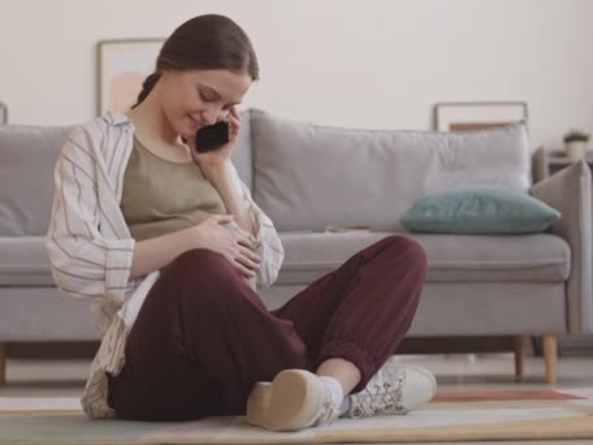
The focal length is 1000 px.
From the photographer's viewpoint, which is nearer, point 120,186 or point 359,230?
point 120,186

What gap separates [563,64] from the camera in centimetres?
532

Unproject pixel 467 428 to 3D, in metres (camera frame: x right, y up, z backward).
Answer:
(0.25, -0.30, -1.44)

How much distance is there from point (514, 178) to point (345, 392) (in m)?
2.25

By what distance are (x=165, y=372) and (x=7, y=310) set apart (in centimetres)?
159

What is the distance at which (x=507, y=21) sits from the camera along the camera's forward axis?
534cm

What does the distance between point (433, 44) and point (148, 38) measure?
1.52m

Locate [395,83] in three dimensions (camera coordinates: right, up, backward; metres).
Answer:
(0.53, 0.73, -5.31)

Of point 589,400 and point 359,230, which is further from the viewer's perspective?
point 359,230

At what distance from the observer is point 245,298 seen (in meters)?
1.38

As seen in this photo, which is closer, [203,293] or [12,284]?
[203,293]

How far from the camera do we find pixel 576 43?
5332 mm

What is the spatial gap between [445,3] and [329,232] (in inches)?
102

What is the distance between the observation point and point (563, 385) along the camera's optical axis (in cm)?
264

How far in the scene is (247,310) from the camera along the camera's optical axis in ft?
4.52

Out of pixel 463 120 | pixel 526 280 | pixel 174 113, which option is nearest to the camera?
pixel 174 113

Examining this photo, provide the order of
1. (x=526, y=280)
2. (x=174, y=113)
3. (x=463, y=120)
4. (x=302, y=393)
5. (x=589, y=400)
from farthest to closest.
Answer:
1. (x=463, y=120)
2. (x=526, y=280)
3. (x=589, y=400)
4. (x=174, y=113)
5. (x=302, y=393)

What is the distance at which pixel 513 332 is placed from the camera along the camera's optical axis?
286cm

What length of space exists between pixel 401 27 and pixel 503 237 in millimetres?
2674

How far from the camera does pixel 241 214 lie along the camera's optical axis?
1643mm

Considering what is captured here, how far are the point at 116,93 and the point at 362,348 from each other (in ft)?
13.5

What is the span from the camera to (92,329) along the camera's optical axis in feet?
9.49

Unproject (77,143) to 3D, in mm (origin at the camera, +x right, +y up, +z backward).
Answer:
(-333, 120, -1515)
